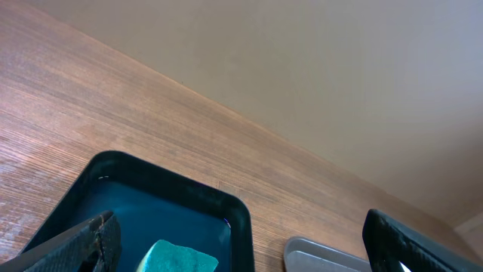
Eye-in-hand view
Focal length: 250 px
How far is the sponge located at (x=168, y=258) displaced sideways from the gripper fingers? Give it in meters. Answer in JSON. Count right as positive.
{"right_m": -0.064}
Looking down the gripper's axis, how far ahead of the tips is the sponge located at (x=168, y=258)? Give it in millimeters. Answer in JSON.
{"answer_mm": 76}
